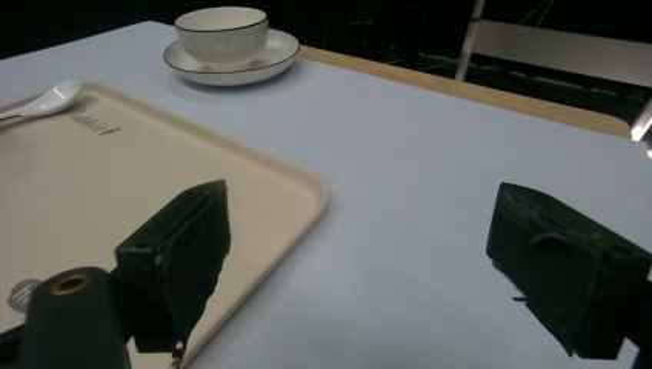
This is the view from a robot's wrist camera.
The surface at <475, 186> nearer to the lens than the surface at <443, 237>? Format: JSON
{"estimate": false}

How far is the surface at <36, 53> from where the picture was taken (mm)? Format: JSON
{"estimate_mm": 523}

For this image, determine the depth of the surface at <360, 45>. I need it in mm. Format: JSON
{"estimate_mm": 1886}

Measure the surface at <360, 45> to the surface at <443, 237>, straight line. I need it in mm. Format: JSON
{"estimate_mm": 1842}

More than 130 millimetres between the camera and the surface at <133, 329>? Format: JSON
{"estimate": false}

